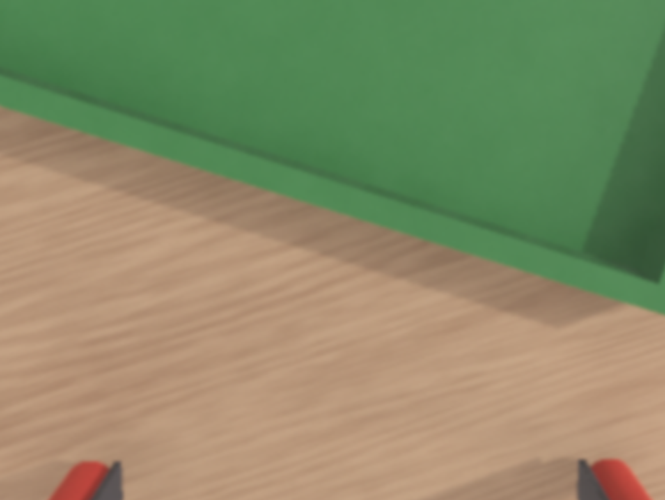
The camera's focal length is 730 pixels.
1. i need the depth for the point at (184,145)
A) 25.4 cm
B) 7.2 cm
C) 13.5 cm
C
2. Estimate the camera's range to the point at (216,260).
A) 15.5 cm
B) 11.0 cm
A
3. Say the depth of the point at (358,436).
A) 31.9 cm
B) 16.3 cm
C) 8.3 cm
B
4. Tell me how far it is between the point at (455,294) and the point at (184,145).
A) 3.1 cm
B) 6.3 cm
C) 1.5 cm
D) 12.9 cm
B
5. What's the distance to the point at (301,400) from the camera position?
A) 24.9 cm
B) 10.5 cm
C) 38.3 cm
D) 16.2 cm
D
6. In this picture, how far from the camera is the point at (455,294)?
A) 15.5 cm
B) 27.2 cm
A
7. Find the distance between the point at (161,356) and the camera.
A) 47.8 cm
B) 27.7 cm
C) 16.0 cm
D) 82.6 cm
C
